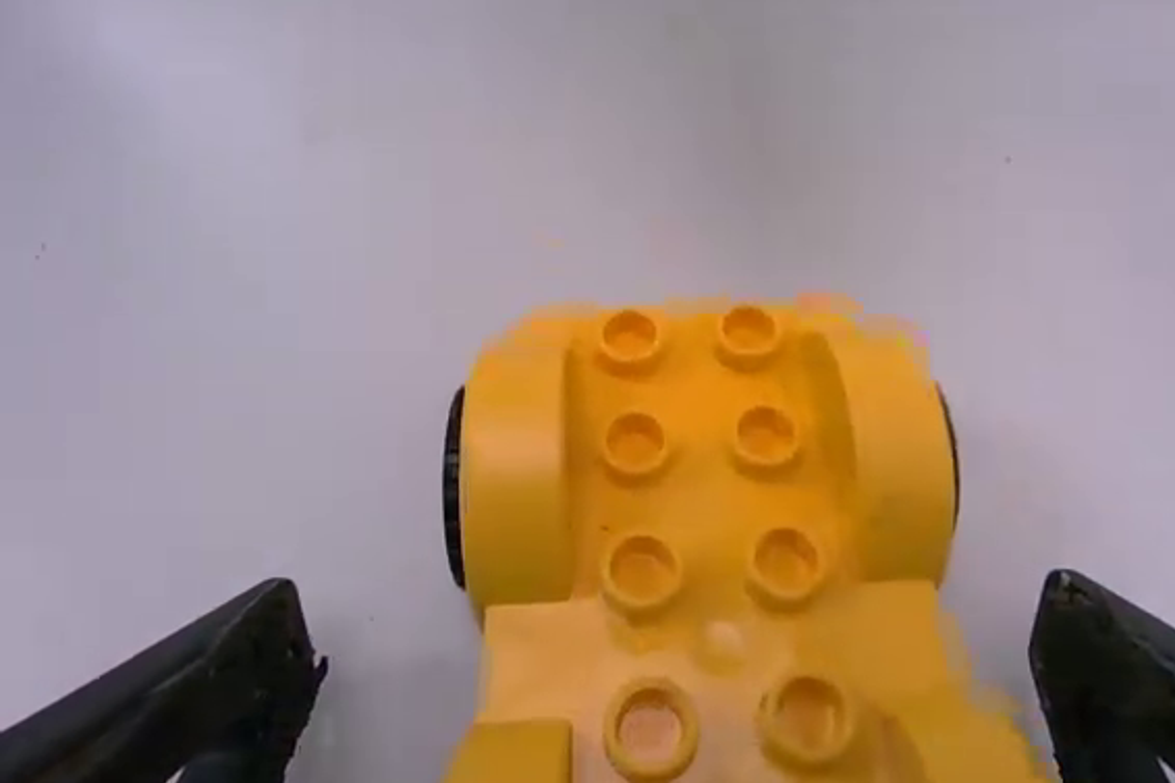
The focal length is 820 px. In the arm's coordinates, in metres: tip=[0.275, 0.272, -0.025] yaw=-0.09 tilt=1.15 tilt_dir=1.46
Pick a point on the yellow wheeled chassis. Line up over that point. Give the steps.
Yellow wheeled chassis: pixel (702, 480)
Going straight down, the gripper lands at: (672, 621)
Gap right in the picture ≈ 0.003 m
Gap up in the picture ≈ 0.015 m
Picture right, in the arm's axes = (cos(yaw), sin(yaw)) = (cos(-0.09), sin(-0.09)) = (0.996, -0.090)
Picture up, in the arm's axes = (-sin(yaw), cos(yaw)) = (0.090, 0.996)
Move = gap right × picture right + gap up × picture up = 0.003 × (0.996, -0.090) + 0.015 × (0.090, 0.996) = (0.004, 0.015) m
Goal = tip + move = (0.275, 0.272) + (0.004, 0.015) = (0.279, 0.287) m
Distance to move = √(0.004² + 0.015²) = 0.016 m
Lined up before moving (within 0.02 m)? 0.016 < 0.02, so yes
